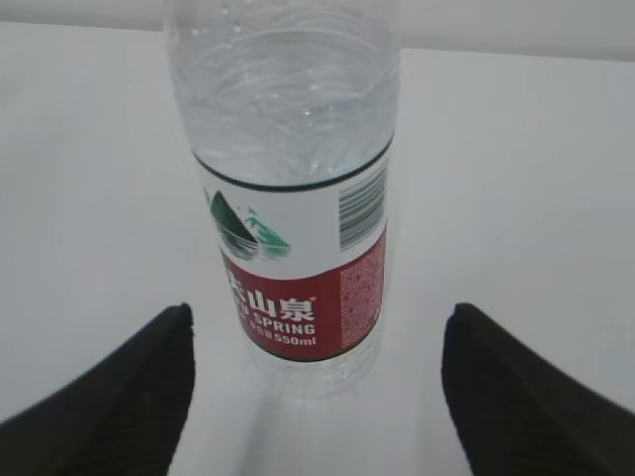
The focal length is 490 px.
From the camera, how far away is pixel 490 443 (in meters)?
0.090

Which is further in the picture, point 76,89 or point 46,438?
point 76,89

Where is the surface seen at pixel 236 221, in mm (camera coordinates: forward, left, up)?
(145, 25, 0)

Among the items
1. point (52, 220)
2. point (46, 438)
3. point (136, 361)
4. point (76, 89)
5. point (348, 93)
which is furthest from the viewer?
point (76, 89)

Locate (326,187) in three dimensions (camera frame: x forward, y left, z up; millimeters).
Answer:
(132, -2, 9)

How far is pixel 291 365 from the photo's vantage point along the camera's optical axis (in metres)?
0.195

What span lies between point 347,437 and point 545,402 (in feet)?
0.477

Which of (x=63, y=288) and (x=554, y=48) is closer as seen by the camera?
(x=63, y=288)

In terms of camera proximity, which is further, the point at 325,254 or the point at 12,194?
the point at 12,194

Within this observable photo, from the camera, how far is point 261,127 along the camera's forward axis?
12.0 cm

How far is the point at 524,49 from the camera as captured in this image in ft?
1.465

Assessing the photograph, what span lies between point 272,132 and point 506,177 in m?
0.238

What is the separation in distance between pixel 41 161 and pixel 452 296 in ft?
0.993

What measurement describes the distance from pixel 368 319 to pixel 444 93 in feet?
0.856

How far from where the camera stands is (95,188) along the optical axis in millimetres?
332

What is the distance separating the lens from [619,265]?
0.261 metres

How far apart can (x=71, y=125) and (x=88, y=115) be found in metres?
0.016

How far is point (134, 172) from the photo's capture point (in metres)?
0.343

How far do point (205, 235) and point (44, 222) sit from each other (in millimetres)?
106

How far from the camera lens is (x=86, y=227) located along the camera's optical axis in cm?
30.5

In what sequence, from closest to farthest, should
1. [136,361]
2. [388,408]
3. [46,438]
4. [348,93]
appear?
[46,438] → [136,361] → [348,93] → [388,408]

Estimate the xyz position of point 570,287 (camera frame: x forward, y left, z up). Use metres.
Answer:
(0.253, -0.129, -0.035)

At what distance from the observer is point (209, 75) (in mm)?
119
